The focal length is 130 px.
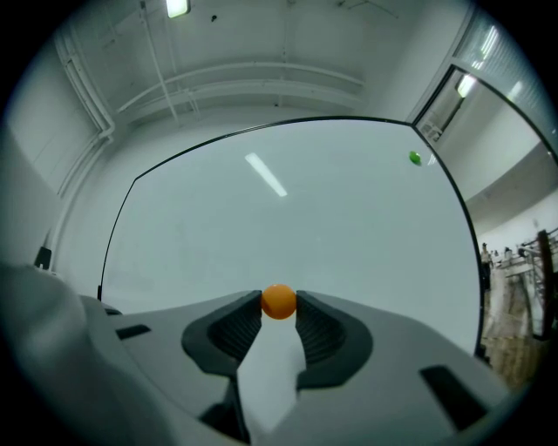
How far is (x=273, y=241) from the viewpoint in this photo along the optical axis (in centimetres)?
18.1

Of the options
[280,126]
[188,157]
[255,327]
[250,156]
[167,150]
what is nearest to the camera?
[255,327]

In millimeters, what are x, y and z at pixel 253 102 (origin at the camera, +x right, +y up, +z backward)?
(-390, 1752, -1480)

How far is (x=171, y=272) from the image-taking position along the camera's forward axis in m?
0.195

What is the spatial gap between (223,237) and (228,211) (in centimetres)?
4.7

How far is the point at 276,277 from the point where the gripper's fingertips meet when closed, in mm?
57

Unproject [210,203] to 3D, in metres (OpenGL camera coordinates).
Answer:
(-0.135, 0.039, -0.236)

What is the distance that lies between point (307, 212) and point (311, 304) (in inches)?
5.22

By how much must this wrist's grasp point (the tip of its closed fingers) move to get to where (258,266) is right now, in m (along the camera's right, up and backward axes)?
(-0.022, -0.005, -0.065)

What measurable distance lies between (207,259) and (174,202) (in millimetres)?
193

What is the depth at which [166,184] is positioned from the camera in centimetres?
31.5

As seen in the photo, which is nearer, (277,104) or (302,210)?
(302,210)

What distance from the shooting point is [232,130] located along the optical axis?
1190mm

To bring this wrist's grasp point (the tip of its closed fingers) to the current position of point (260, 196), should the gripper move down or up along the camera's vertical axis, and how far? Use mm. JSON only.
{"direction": "up", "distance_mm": 99}

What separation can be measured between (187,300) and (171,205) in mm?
230

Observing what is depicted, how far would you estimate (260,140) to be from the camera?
0.286 metres

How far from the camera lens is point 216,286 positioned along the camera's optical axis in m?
0.171

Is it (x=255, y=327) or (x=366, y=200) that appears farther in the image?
(x=366, y=200)

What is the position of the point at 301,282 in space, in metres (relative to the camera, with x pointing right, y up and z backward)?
(0.026, -0.073, -0.153)

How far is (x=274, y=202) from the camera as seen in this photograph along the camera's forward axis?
20.7 cm

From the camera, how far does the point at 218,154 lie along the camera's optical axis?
0.302m

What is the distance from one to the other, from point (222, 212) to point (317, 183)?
0.169 meters

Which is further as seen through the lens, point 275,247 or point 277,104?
point 277,104

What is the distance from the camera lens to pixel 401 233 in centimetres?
14.7

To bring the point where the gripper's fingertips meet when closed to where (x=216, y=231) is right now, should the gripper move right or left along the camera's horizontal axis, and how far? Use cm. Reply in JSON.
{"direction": "left", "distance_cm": 10.0}

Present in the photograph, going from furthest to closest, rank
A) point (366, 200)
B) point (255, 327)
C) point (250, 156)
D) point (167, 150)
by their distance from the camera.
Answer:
1. point (167, 150)
2. point (250, 156)
3. point (366, 200)
4. point (255, 327)

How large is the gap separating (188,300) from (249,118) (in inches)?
70.33
